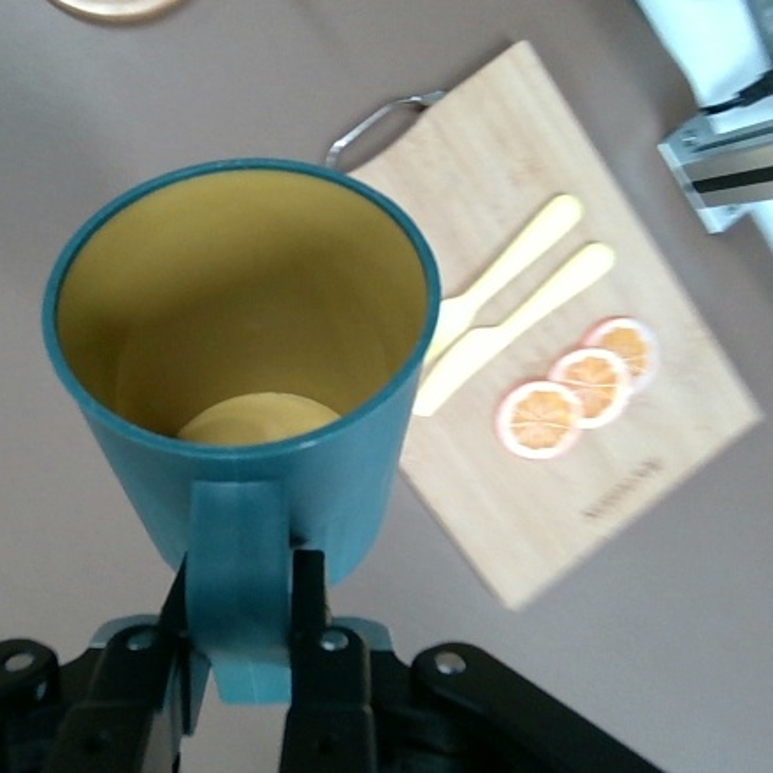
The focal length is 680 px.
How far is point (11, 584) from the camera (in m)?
0.470
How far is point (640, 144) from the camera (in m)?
0.488
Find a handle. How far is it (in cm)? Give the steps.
Location: (238, 566)
Edges: (187, 592), (288, 592)
Size in pixels = 288 - 187 = 101 px
Physical size ~ 1.7 cm
Distance = focal length * physical size / size in pixels = 680 * 1.7 / 101 = 11.4 cm
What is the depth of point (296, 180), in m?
0.157
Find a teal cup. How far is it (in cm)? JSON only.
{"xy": [241, 311], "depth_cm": 18.7}
